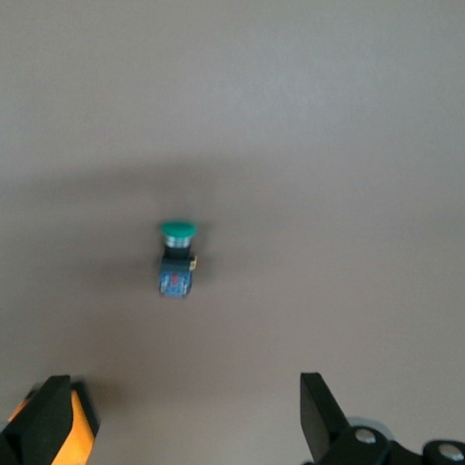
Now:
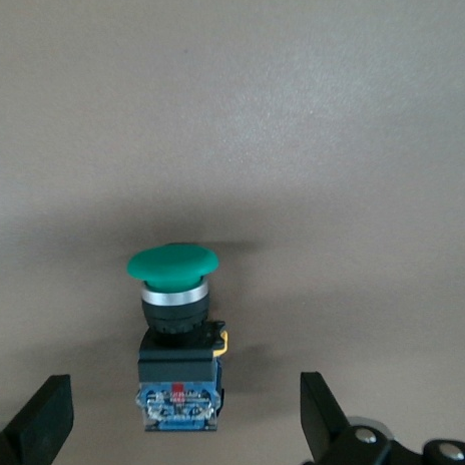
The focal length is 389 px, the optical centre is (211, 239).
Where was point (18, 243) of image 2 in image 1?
[117, 207]
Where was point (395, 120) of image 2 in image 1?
[276, 180]
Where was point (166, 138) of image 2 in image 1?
[186, 174]
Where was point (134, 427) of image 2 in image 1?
[155, 291]
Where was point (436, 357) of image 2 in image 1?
[283, 276]
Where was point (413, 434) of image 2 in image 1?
[271, 307]
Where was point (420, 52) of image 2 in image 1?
[288, 156]
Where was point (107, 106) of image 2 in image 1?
[164, 158]
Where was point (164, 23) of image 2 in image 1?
[191, 130]
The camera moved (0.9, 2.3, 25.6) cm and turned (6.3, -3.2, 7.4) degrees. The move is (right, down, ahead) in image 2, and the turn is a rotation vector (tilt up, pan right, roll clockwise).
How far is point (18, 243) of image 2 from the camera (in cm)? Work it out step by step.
In image 1: (117, 207)
Lens distortion: small
With the camera's turn undone = (117, 207) rotated by (-6.3, 3.2, -7.4) degrees = (139, 261)
Shift in x = 139 − 18 = 121 px
Pixels from centre = 139 − 211 = -72 px
Depth = (focal length × move right − pixels from centre × move ahead) / shift = (389 × 0.9 − (-72) × 25.6) / 121 = (350.1 − (-1843.2)) / 121 = 2193.3 / 121 = 18.1 cm
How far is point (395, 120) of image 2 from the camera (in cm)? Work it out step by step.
In image 1: (276, 180)
Lens distortion: small
With the camera's turn undone = (276, 180) rotated by (-6.3, 3.2, -7.4) degrees = (292, 213)
Shift in x = 292 − 395 = -103 px
Pixels from centre = 292 − 211 = 81 px
Depth = (focal length × move right − pixels from centre × move ahead) / shift = (389 × 0.9 − 81 × 25.6) / (-103) = (350.1 − 2073.6) / (-103) = -1723.5 / (-103) = 16.7 cm
